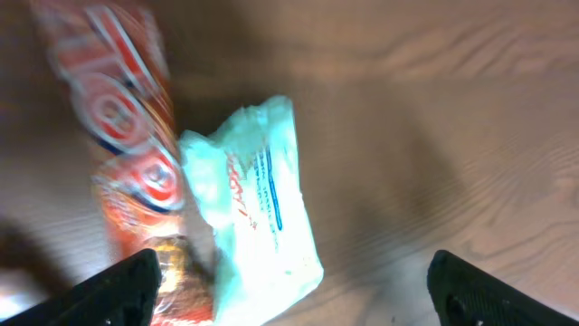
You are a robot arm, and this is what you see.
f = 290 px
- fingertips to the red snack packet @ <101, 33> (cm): 8.0 left, 6.8 up, 6.4 forward
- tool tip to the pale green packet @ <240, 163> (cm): 6.1
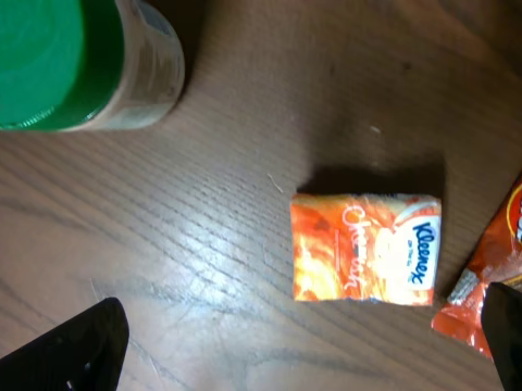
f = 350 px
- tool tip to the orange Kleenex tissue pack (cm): 8.1
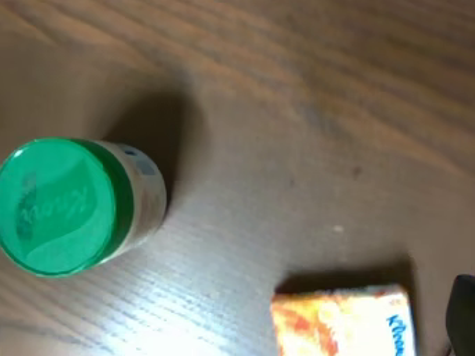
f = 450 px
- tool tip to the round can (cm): 12.8
